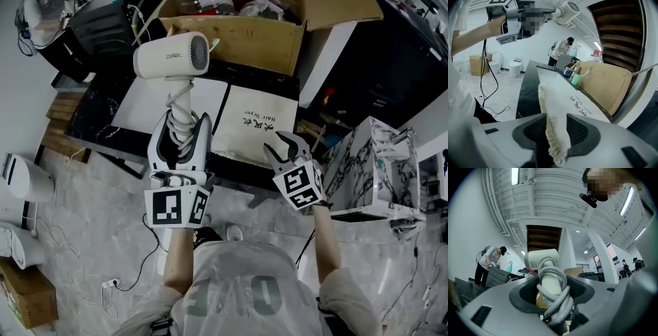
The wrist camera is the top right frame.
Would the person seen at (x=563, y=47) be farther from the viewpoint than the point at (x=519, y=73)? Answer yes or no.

No

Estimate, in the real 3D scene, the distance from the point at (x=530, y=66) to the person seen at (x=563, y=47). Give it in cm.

146.8cm

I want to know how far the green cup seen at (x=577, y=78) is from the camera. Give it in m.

0.482m

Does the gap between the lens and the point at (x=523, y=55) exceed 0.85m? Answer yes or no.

Yes

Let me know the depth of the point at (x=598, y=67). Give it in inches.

14.0in

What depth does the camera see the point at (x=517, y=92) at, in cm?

133.9cm

